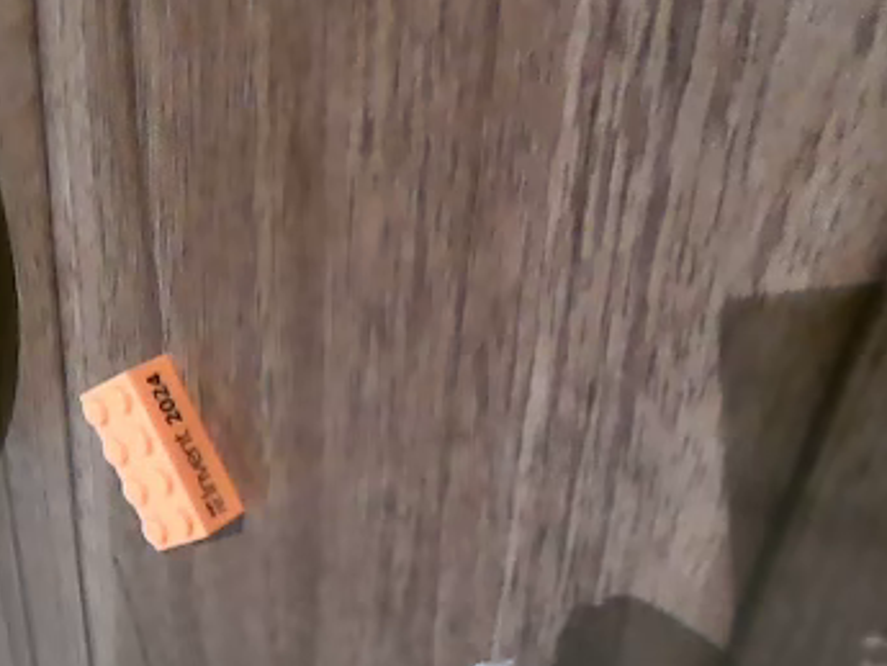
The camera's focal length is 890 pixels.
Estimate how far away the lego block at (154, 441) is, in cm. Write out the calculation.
Actual size: about 3.5 cm
Endpoints: (121, 374), (202, 537)
Size in pixels = sqrt((202 - 121)^2 + (537 - 374)^2) = 182 px
Depth = focal length * actual size / size in pixels = 890 * 3.5 / 182 = 17.1 cm
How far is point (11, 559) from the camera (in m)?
0.243
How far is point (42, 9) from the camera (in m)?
0.165
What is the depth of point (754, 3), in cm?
9.7
